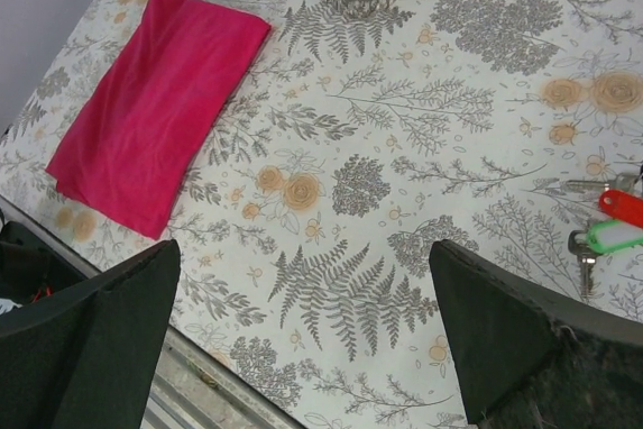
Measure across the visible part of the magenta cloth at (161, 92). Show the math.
Real size: about 29.1 cm
Edge pixels: (99, 210), (209, 4)
Size in pixels = sqrt((209 - 99)^2 + (210 - 4)^2) = 234 px
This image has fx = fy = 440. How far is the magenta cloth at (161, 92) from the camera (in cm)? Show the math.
Distance = focal length * real size / size in pixels = 440 * 29.1 / 234 = 54.7 cm
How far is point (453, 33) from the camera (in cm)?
43.6
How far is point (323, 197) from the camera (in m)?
0.431
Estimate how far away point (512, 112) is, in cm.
38.9
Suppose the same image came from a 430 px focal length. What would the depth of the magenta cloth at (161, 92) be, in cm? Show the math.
Distance = focal length * real size / size in pixels = 430 * 29.1 / 234 = 53.5 cm
